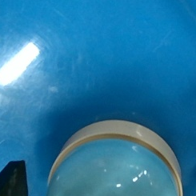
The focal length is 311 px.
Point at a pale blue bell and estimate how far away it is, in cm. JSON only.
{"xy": [113, 186], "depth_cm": 12.3}
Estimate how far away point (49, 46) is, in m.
0.148
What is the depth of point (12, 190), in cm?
13.1
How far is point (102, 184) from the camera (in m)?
0.123
